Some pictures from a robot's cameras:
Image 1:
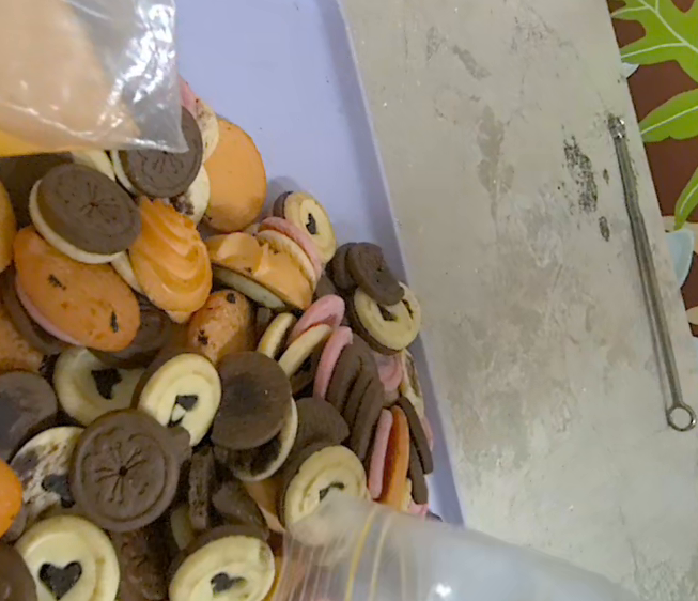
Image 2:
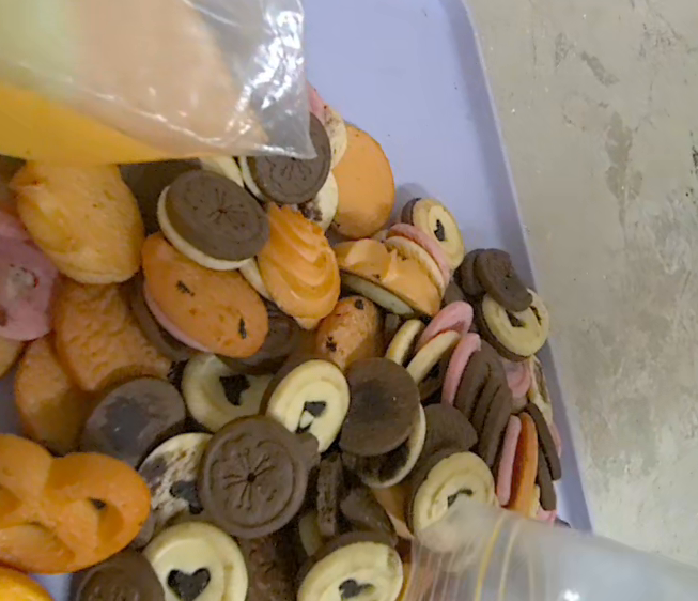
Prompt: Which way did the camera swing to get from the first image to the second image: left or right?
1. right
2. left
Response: 2

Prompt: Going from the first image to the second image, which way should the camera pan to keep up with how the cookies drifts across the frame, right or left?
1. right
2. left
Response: 1

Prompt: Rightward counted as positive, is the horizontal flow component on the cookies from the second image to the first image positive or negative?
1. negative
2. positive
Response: 1

